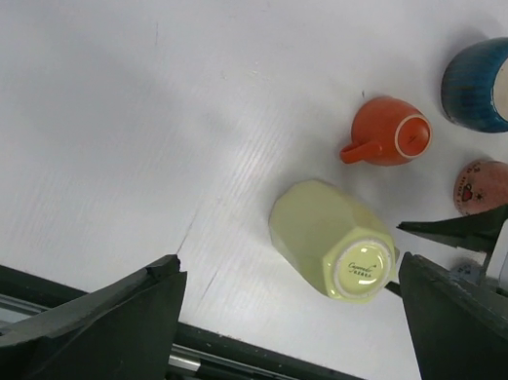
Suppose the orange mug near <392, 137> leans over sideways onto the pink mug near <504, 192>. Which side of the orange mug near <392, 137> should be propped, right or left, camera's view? right
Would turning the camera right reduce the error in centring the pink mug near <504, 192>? yes
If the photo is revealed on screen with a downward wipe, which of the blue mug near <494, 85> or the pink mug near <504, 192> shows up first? the blue mug
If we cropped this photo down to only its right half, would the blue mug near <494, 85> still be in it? yes
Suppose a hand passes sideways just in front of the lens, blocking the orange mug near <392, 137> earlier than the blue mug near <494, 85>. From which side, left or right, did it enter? left
